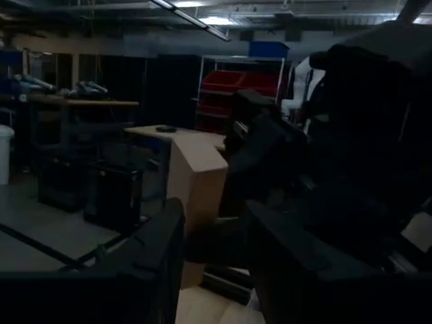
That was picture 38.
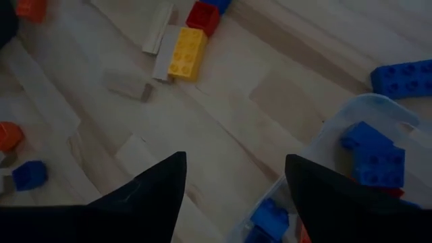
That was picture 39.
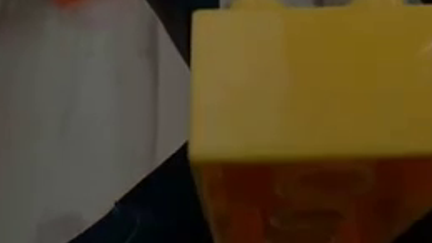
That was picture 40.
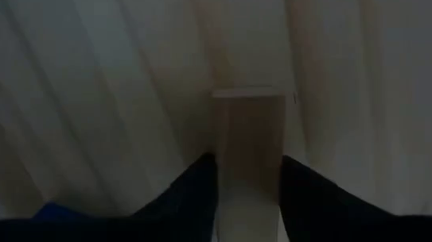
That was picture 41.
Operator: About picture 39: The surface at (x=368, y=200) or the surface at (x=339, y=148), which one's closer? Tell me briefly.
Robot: The surface at (x=368, y=200), by the look of it.
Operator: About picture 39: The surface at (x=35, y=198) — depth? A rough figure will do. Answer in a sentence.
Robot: Its depth is about 1 foot.
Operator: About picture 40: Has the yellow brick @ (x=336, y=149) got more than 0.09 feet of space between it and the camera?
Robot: yes
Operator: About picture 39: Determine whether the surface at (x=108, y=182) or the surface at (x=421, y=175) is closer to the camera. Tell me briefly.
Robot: the surface at (x=421, y=175)
